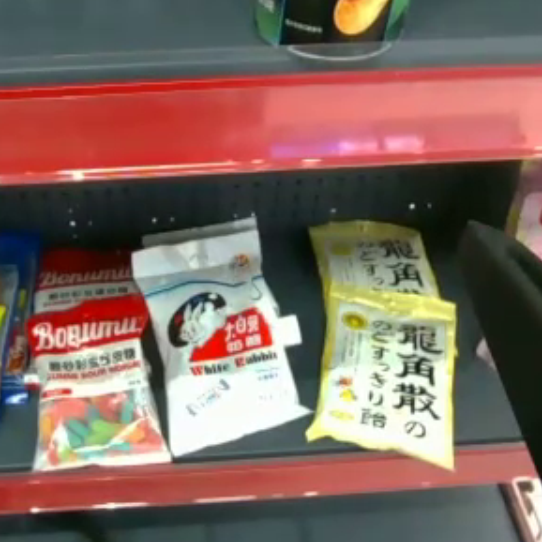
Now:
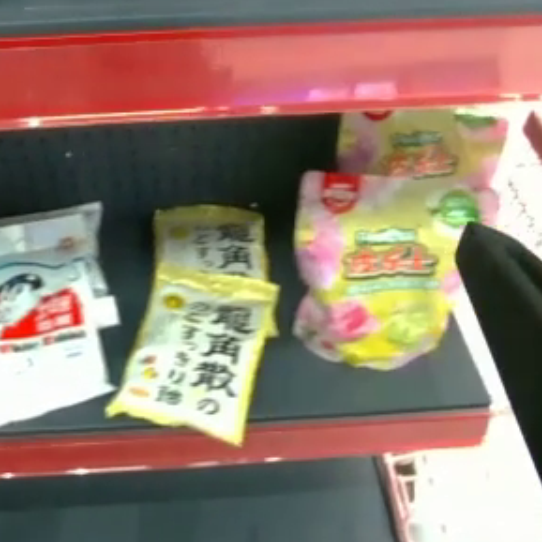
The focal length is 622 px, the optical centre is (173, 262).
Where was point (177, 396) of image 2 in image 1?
[381, 419]
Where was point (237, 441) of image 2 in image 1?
[449, 465]
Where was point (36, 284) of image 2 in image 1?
[218, 303]
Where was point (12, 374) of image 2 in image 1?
[207, 397]
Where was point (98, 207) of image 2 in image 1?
[253, 222]
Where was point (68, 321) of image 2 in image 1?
[258, 342]
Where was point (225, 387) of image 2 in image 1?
[428, 409]
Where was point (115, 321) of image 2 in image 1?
[298, 341]
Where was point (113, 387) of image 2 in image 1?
[309, 409]
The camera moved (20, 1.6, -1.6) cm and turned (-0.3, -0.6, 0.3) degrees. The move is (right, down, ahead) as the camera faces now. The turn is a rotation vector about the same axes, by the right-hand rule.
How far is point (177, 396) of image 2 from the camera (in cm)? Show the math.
In image 1: (381, 419)
Lens distortion: small
With the camera's turn undone = (381, 419) rotated by (0.3, 0.6, -0.3) degrees = (389, 415)
Parallax in x = 389 - 177 = 212 px
Pixels from centre = 389 - 173 = 216 px
Depth = (focal length × move right - pixels from centre × move ahead) / parallax = (622 × 20 - 216 × (-1.6)) / 212 = (12440 - (-345.6)) / 212 = 12785.6 / 212 = 60.3 cm
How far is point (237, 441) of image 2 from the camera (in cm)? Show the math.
In image 1: (449, 465)
Lens distortion: small
With the camera's turn undone = (449, 465) rotated by (0.3, 0.6, -0.3) degrees = (457, 461)
Parallax in x = 457 - 237 = 220 px
Pixels from centre = 457 - 173 = 284 px
Depth = (focal length × move right - pixels from centre × move ahead) / parallax = (622 × 20 - 284 × (-1.6)) / 220 = (12440 - (-454.4)) / 220 = 12894.4 / 220 = 58.6 cm
